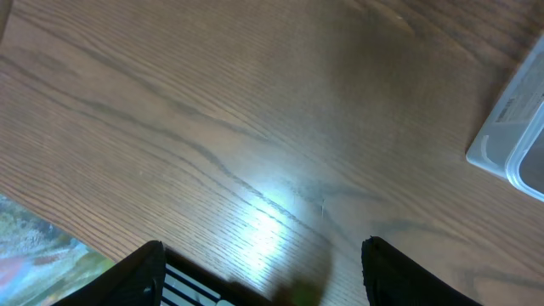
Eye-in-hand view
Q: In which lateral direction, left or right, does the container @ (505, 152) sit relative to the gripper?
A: right
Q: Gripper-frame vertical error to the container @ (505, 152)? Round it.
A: 1 inch down
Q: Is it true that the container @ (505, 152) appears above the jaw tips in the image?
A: yes
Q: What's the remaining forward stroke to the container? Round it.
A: 5 inches
